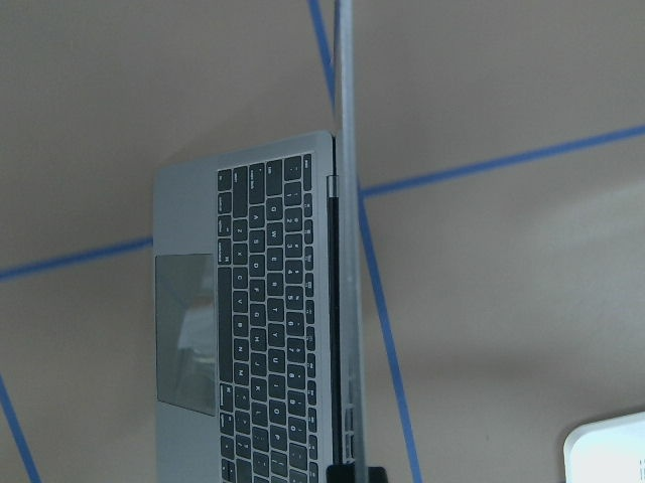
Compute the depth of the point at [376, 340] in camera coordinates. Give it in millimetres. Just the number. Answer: 499
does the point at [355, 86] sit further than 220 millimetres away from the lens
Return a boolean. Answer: true
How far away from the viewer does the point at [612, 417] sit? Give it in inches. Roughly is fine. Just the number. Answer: 21
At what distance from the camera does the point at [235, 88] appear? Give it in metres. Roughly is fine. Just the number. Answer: 0.45
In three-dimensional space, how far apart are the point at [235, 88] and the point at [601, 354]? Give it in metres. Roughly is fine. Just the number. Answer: 0.49
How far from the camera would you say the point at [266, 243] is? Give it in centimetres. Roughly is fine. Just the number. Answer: 37
